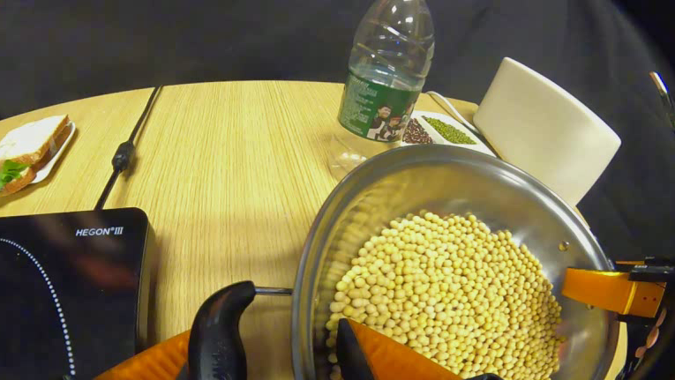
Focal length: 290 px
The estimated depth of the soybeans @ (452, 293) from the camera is 7.3 inches.
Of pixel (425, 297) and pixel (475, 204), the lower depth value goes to pixel (425, 297).
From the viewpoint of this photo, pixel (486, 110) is 16.2 inches away.
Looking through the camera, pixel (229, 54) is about 14.8 inches away.
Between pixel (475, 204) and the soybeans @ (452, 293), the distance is 3.8 inches.
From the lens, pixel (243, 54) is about 15.1 inches away.
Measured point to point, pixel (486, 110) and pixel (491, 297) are 14.1 inches apart.
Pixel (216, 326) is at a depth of 3.5 inches.
